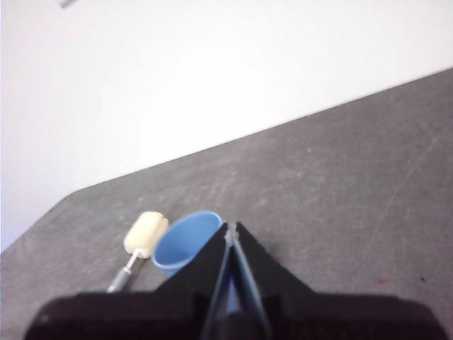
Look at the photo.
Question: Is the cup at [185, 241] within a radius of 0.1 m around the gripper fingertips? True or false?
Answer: false

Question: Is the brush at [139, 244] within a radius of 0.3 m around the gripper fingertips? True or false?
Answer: false

